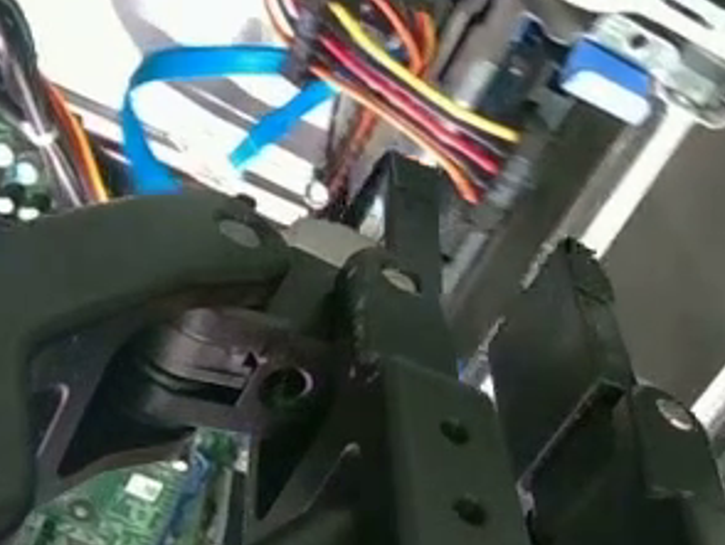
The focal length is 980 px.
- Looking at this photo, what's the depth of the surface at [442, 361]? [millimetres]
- 109 millimetres
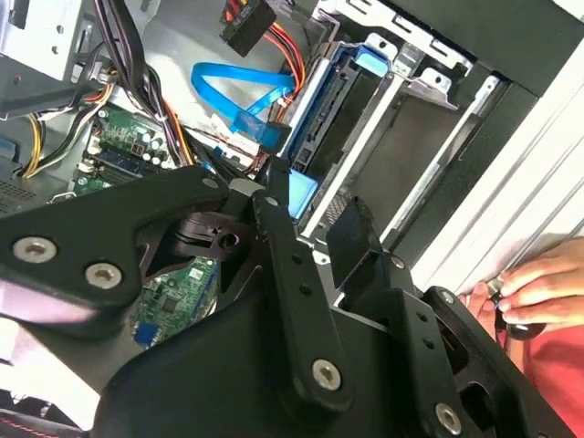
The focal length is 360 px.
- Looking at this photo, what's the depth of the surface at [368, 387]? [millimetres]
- 75 millimetres
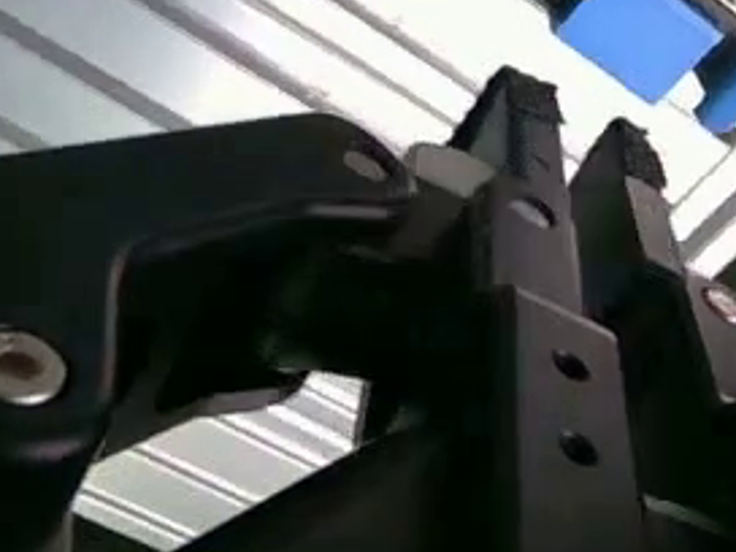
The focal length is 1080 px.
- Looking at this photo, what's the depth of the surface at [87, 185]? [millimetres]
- 94 millimetres
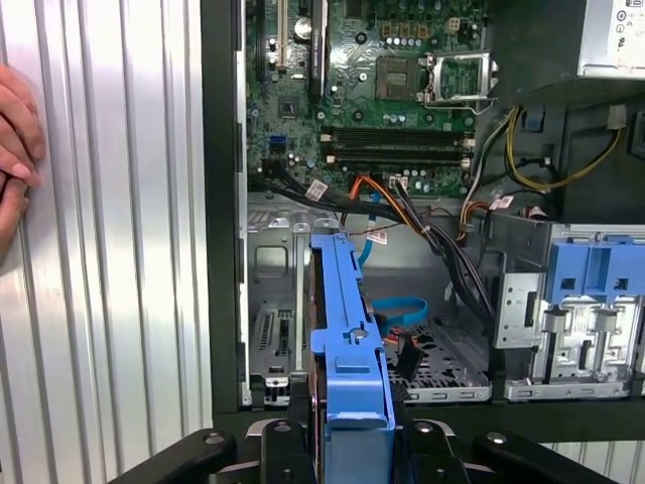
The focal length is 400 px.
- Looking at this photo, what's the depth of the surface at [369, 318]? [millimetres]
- 162 millimetres
